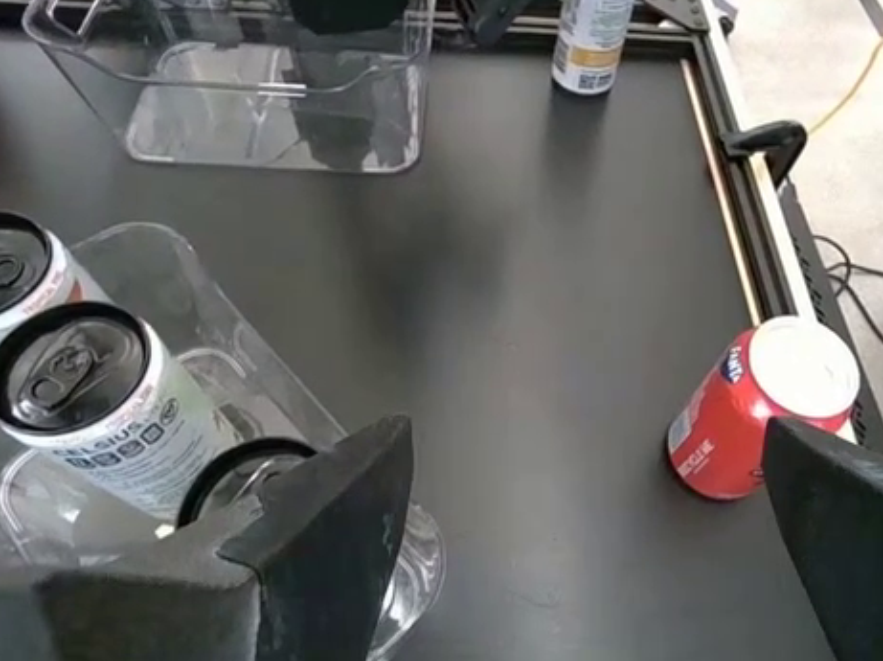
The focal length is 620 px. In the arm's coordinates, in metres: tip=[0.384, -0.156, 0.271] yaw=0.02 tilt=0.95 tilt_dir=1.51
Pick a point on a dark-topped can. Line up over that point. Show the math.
Dark-topped can: pixel (90, 393)
Where the gripper would land: (487, 649)
Error right in the picture ≈ -0.155 m
Error up in the picture ≈ 0.059 m
Picture right, in the arm's axes = (cos(yaw), sin(yaw)) = (cos(0.02), sin(0.02)) = (1.000, 0.020)
Picture up, in the arm's axes = (-sin(yaw), cos(yaw)) = (-0.020, 1.000)
Move = error right * picture right + error up * picture up = -0.155 * (1.000, 0.020) + 0.059 * (-0.020, 1.000) = (-0.156, 0.056) m
Goal = tip + move = (0.384, -0.156) + (-0.156, 0.056) = (0.228, -0.100) m
Distance to move = sqrt((-0.156)^2 + 0.056^2) = 0.166 m
Lined up before the move (within 0.02 m)? 0.166 >= 0.02, so no
